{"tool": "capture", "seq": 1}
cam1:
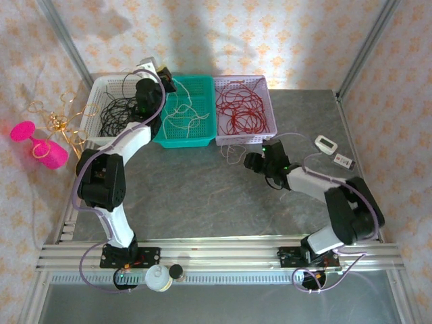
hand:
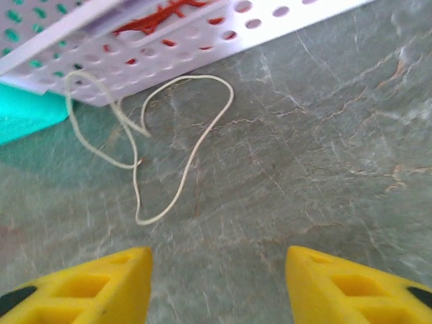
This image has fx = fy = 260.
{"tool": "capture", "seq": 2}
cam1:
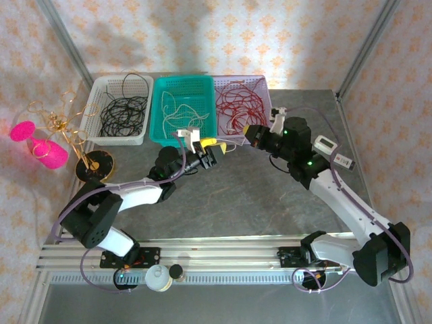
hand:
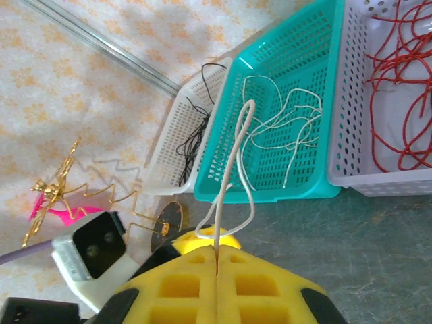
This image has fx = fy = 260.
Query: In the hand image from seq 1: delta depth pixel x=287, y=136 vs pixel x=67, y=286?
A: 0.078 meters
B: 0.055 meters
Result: A
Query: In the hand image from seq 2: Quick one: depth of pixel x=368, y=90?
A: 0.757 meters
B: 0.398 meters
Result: B
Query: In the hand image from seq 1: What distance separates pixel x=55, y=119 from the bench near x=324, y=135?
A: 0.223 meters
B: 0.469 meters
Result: A
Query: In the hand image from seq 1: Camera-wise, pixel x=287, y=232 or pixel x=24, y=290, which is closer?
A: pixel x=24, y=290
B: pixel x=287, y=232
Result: A
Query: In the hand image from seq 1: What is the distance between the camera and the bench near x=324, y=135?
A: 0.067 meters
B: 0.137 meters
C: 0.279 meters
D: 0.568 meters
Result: B
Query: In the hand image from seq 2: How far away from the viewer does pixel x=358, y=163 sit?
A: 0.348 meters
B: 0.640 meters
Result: A
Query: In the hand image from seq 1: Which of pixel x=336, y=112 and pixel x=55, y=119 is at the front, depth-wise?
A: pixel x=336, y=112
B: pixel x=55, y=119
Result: A
